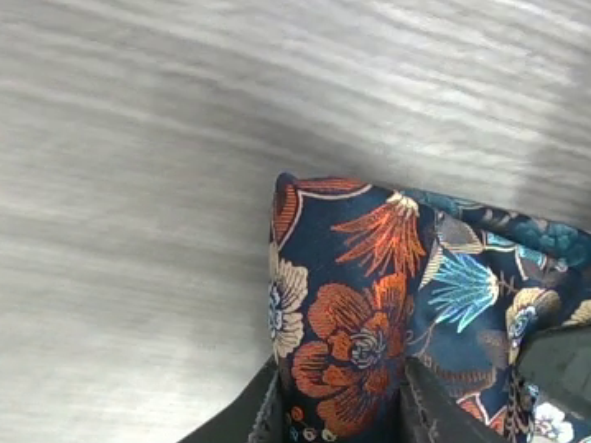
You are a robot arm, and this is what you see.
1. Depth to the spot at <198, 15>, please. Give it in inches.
5.8
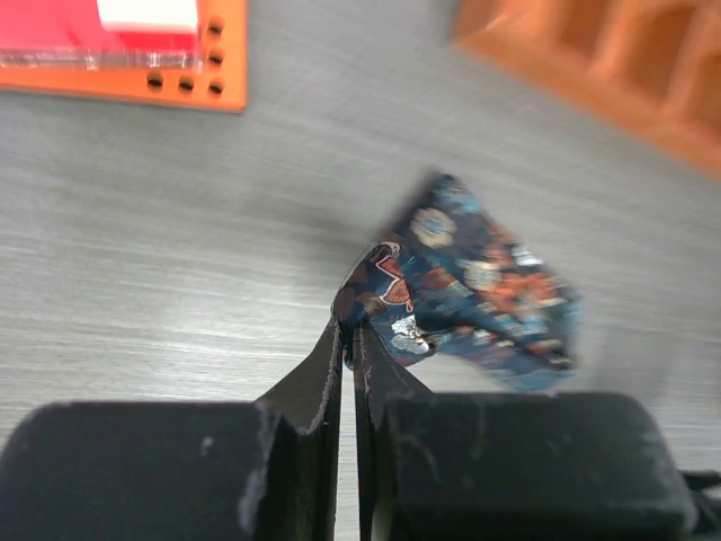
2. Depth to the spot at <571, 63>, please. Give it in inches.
11.4
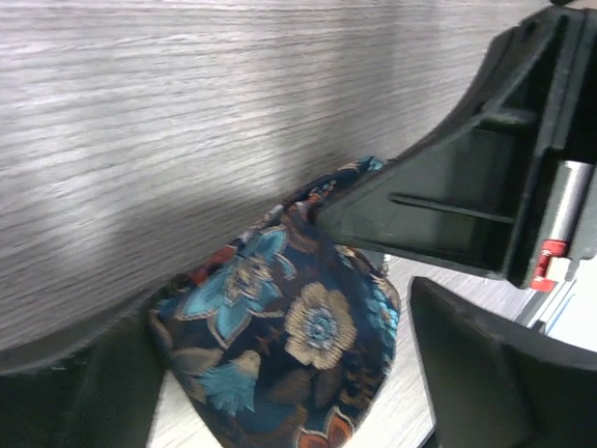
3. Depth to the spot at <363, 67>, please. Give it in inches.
8.2
